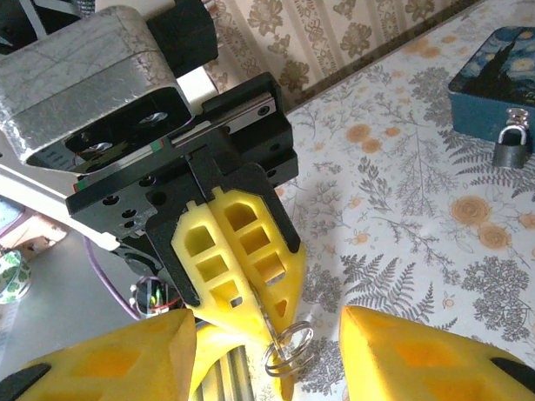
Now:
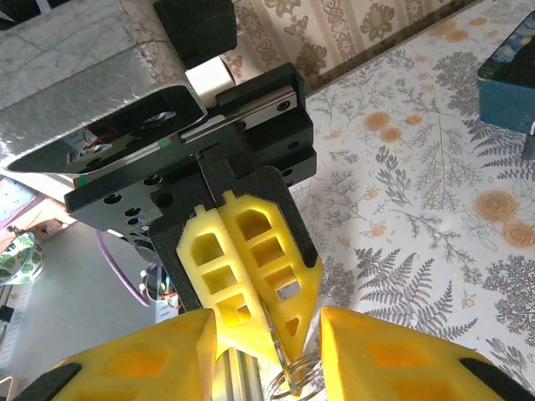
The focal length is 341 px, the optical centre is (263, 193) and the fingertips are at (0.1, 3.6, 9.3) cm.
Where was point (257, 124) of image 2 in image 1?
[240, 129]
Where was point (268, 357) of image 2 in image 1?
[259, 337]
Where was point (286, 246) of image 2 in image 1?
[271, 234]
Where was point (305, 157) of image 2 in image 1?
[287, 158]
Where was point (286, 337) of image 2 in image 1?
[276, 318]
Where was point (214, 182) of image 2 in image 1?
[203, 179]
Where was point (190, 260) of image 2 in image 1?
[184, 252]
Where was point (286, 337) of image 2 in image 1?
[276, 318]
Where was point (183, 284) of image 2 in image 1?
[178, 274]
